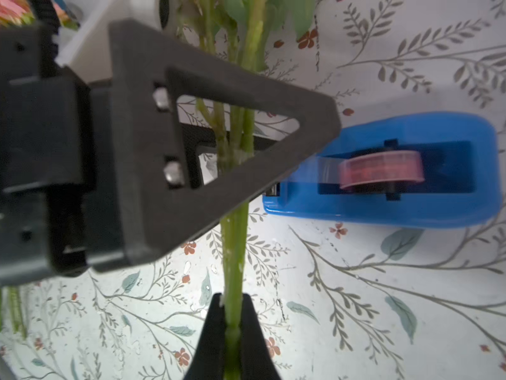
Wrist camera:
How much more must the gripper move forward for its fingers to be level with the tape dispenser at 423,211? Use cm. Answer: 2.5 cm.
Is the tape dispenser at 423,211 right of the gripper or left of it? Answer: Going by the photo, right.
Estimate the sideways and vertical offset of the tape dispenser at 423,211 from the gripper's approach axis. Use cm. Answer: The gripper should go 9.2 cm right and 3.2 cm up.
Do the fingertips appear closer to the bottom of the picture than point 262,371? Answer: No.
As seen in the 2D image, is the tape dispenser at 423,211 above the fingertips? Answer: Yes.
